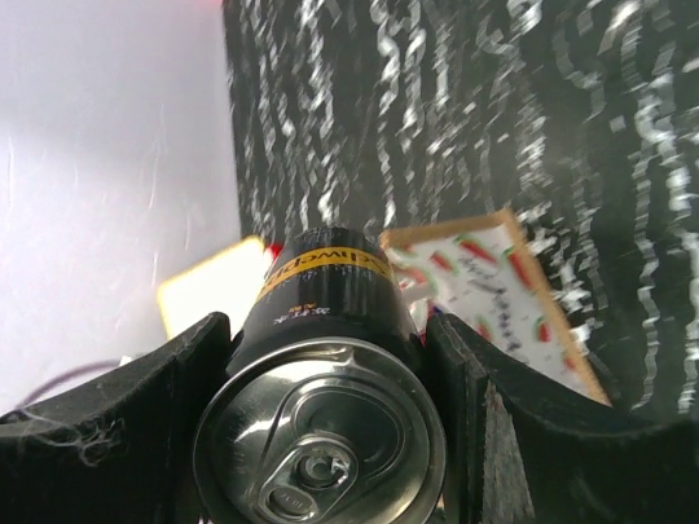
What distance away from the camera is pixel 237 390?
0.103m

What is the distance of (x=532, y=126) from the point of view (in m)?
0.434

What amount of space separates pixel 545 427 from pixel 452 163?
0.466 metres

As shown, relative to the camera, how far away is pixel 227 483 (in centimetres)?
10.6

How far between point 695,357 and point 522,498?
1.207 feet

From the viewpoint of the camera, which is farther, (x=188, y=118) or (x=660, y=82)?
(x=188, y=118)

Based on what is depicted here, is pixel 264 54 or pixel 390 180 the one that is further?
pixel 264 54

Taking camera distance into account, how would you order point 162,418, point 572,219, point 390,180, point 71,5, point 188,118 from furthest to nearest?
1. point 188,118
2. point 71,5
3. point 390,180
4. point 572,219
5. point 162,418

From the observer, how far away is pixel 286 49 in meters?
0.709

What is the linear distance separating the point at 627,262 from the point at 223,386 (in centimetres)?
37.1

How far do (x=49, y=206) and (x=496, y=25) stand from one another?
638 mm

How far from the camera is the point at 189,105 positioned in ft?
2.733

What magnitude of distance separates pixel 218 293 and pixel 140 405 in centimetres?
73.8

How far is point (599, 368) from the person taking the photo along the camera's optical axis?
0.412m

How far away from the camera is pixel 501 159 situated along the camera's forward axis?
46.2 centimetres

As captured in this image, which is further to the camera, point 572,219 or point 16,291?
point 16,291

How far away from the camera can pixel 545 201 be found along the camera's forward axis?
433mm

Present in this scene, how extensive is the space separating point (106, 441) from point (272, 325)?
0.053 meters

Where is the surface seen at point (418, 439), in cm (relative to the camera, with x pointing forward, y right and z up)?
(10.5, 1.4, -3.7)

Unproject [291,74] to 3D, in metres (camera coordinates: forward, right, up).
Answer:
(0.708, -0.080, 0.261)

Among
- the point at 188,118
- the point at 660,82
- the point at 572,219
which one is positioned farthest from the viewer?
the point at 188,118

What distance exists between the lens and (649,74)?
0.357 m

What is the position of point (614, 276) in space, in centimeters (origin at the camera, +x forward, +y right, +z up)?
(39.5, 20.8, -1.1)
